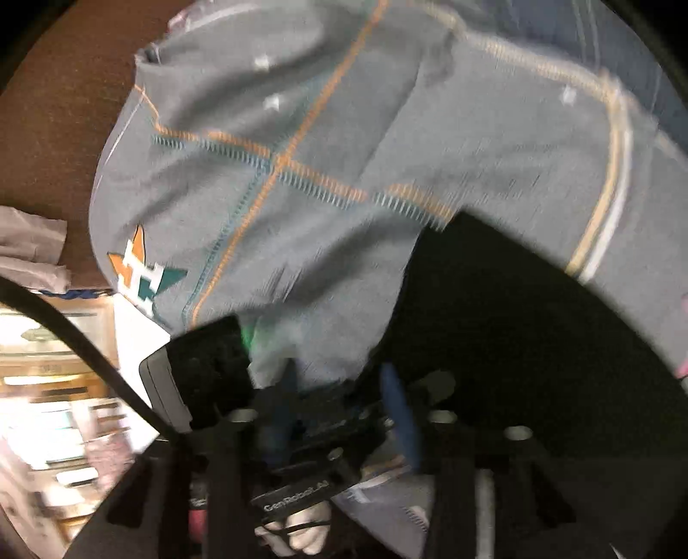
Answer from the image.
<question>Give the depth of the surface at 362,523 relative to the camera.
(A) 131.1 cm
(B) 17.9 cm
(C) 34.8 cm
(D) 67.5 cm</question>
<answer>(B) 17.9 cm</answer>
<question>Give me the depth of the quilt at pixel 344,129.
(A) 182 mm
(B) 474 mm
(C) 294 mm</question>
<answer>(A) 182 mm</answer>
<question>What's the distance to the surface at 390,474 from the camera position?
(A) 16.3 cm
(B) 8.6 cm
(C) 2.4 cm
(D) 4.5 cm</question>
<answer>(A) 16.3 cm</answer>
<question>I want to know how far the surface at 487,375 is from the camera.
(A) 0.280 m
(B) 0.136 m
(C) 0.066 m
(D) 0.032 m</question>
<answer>(B) 0.136 m</answer>
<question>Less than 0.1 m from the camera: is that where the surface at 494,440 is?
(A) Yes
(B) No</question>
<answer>(A) Yes</answer>
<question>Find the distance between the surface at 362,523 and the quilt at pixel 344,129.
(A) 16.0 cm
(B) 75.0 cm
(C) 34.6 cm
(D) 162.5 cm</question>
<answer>(C) 34.6 cm</answer>
